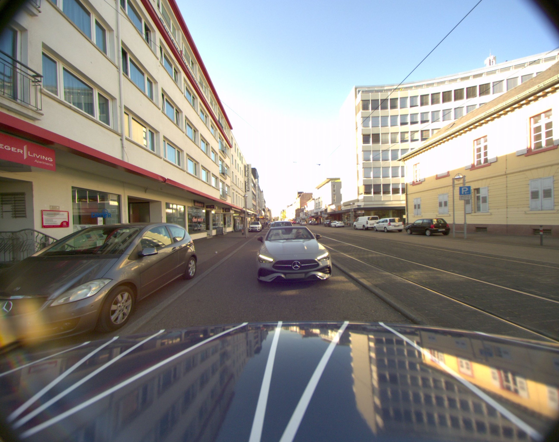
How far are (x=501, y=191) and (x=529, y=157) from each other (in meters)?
2.54

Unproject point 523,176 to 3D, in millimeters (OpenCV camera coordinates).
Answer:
(16162, -3097, 13087)

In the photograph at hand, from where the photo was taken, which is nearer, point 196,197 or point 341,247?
point 341,247

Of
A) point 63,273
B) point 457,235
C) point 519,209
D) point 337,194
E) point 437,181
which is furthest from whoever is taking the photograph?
point 337,194

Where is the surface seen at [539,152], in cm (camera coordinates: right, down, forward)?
(1608, -439, 1219)

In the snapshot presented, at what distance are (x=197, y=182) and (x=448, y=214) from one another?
23.3 metres

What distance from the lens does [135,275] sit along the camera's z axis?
332 centimetres

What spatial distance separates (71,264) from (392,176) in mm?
42873

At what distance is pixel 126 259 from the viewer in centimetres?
326

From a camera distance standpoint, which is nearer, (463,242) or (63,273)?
(63,273)

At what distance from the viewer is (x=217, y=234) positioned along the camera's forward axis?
21.3m

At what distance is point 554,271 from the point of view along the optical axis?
5480 millimetres

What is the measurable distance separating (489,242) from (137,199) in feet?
64.9

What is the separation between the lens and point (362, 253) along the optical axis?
9.13 meters

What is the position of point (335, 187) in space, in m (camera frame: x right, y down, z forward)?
(16.23, -10.32, 57.56)

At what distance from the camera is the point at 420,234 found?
16.9m

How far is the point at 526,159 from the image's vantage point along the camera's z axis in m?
12.9

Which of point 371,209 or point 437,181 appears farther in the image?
point 371,209

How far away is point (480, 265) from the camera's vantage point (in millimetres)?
6279

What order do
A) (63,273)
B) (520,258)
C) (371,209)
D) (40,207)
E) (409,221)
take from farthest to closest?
1. (371,209)
2. (409,221)
3. (520,258)
4. (40,207)
5. (63,273)

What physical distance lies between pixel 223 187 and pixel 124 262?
23.9 meters

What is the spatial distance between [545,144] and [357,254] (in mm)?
18236

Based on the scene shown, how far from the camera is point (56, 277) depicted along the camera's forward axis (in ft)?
8.90
